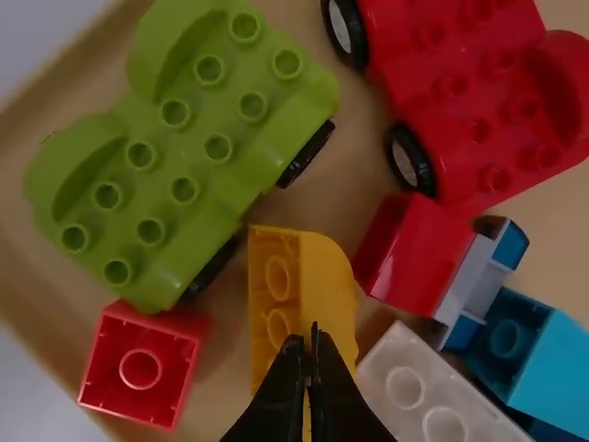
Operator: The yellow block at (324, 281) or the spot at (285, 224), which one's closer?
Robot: The yellow block at (324, 281).
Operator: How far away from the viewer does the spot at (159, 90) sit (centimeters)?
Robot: 10.8 cm.
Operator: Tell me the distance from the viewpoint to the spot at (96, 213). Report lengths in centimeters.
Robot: 11.3 cm.
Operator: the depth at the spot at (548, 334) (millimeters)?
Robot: 106 mm.
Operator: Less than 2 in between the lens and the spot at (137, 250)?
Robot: No.
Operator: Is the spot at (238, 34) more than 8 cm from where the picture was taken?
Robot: Yes.
